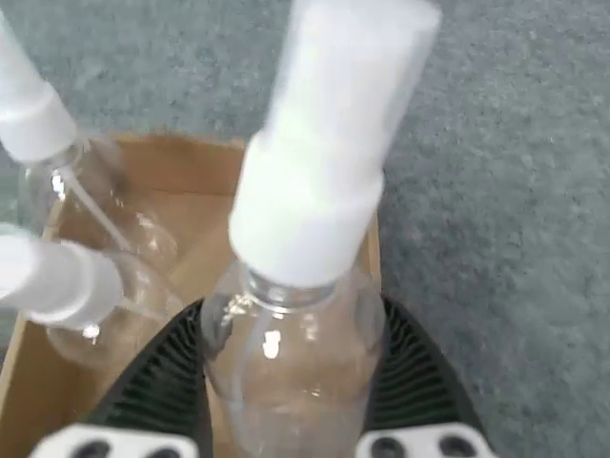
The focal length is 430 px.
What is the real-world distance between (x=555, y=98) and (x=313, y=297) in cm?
30.6

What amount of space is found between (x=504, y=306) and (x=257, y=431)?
17.8 centimetres

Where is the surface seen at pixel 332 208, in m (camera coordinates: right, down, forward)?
(0.003, -0.003, 0.070)

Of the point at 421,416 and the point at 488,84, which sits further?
the point at 488,84

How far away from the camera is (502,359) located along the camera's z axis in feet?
0.75

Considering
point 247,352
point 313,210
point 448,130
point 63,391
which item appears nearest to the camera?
point 313,210

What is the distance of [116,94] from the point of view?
338 millimetres

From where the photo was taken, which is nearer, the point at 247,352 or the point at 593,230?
the point at 247,352

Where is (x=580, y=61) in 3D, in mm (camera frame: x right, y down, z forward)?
(209, -131, 336)

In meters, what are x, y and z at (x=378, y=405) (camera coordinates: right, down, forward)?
(0.014, 0.037, 0.091)

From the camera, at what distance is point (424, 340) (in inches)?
4.11

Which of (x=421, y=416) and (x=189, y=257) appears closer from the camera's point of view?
(x=421, y=416)

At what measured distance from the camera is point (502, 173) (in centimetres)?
28.3

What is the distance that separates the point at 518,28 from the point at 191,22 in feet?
0.90

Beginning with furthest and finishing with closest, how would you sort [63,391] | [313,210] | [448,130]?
[448,130], [63,391], [313,210]

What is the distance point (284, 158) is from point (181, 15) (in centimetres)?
37.3

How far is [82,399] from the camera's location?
8.69 inches

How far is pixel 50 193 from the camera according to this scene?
175 millimetres

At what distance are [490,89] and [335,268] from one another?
295 millimetres

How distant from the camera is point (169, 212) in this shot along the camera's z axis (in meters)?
0.28

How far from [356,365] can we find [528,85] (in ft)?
0.99

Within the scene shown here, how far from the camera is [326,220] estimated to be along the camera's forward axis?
7.2 centimetres

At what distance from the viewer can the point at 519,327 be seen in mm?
236
